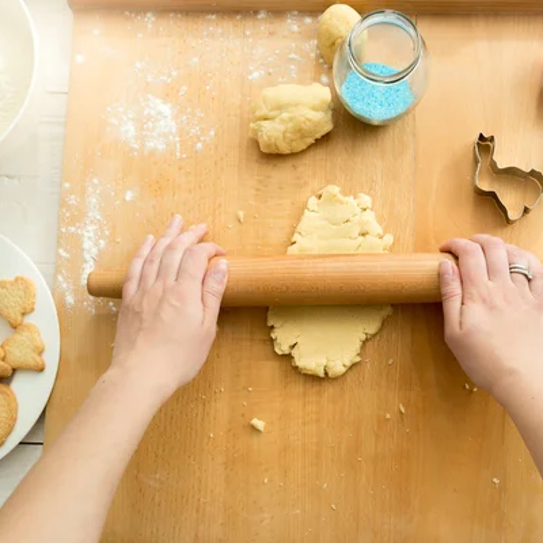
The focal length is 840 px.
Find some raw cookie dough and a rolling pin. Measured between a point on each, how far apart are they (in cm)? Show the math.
Raw cookie dough: at (330, 323), depth: about 74.4 cm
Rolling pin: at (337, 281), depth: about 71.2 cm
Difference across the image: about 3.8 cm
Depth difference = 74.4 - 71.2 = 3.2 cm
Total distance = sqrt(difference across the image^2 + depth difference^2) = sqrt(3.8^2 + 3.2^2) = 5.0 cm
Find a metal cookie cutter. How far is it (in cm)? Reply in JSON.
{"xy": [511, 171], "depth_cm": 76.3}
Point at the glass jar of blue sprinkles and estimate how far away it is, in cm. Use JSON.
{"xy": [382, 68], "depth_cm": 72.5}
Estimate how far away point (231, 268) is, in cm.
71.8
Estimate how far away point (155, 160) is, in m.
0.768
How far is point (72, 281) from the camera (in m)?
0.759
